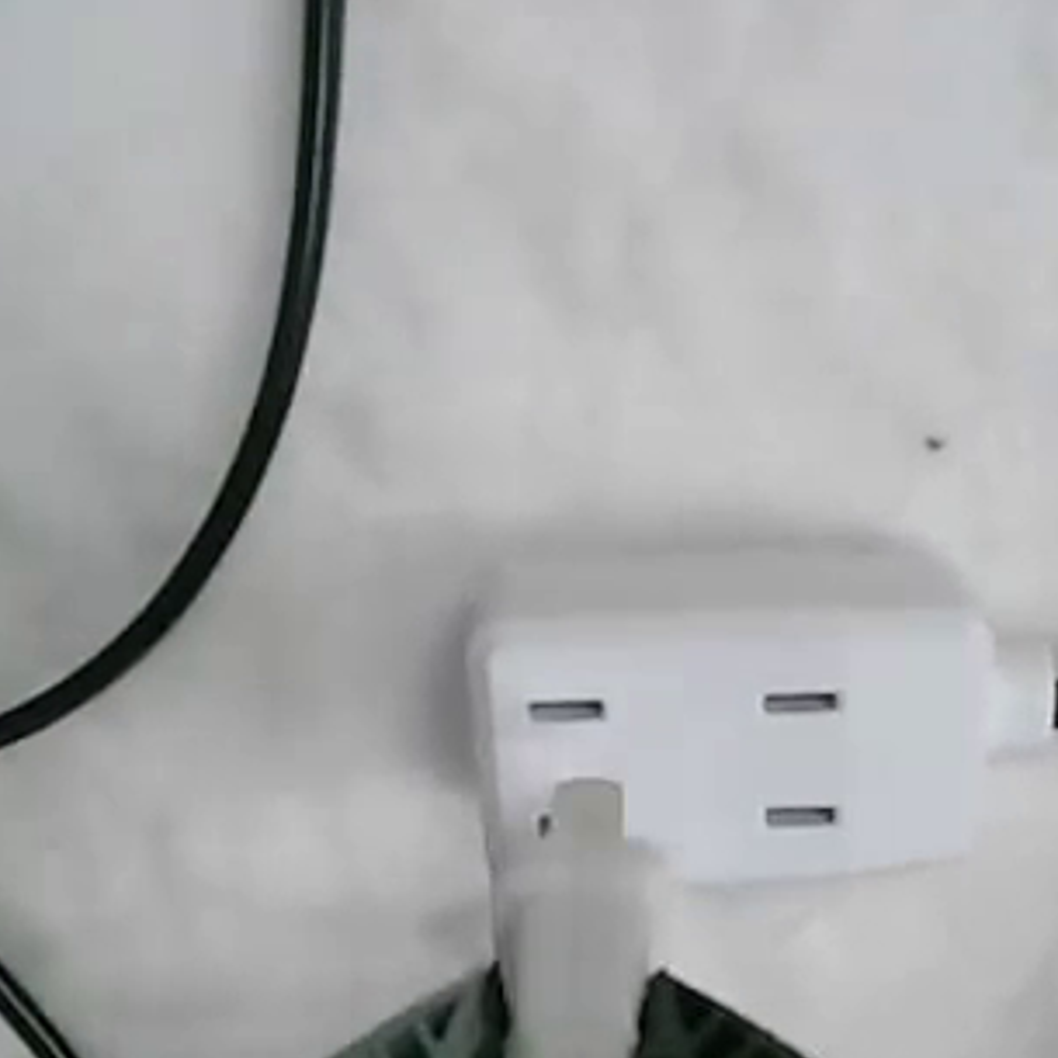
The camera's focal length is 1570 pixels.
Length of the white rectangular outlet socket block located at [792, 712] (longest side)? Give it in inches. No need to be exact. 2 in
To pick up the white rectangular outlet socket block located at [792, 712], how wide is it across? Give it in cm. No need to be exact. 3 cm
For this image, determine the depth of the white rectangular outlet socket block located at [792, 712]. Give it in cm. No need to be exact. 15 cm
